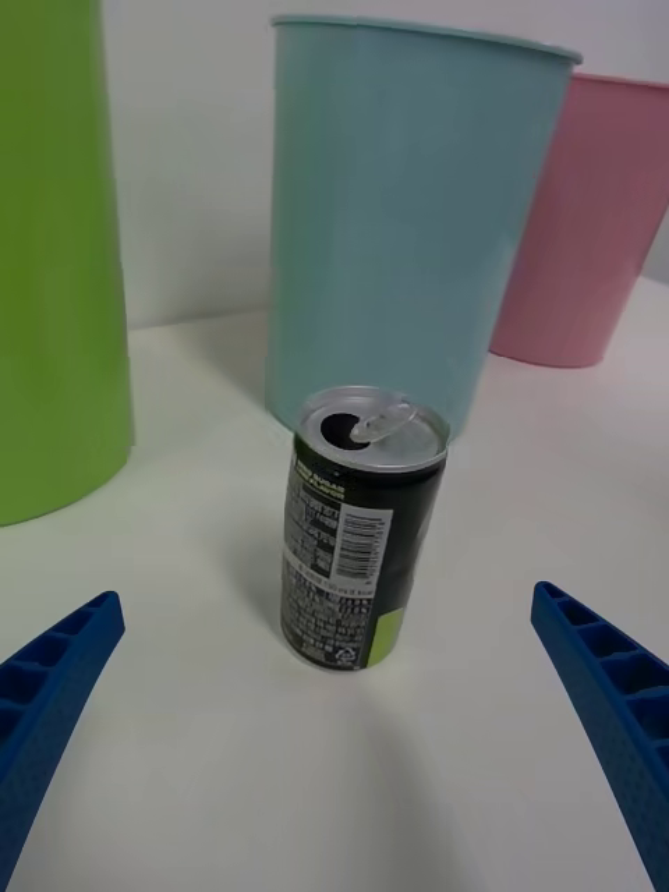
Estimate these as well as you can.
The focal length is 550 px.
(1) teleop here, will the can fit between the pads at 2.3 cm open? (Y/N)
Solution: N
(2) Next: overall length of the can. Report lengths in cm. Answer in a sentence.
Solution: The length of the can is about 11.0 cm.
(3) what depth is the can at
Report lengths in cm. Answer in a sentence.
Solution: The depth at the can is 16.7 cm.
